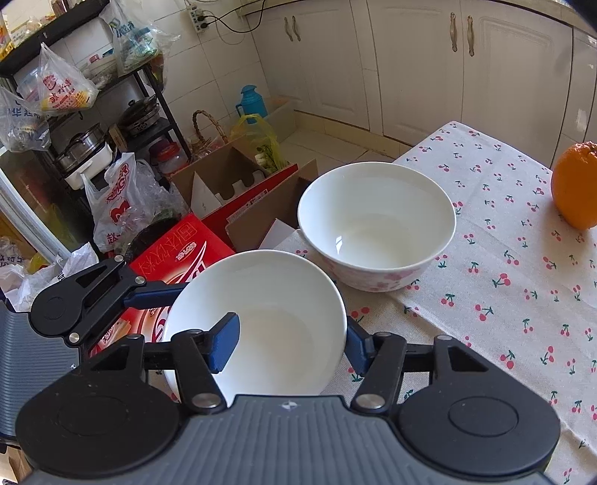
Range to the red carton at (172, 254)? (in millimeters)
504 mm
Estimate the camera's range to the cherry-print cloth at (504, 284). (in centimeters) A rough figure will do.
18 cm
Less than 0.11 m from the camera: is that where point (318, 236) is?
nope
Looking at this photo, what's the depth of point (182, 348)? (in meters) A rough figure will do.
0.08 m
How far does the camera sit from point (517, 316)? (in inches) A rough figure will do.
6 in
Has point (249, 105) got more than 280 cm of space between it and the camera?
nope
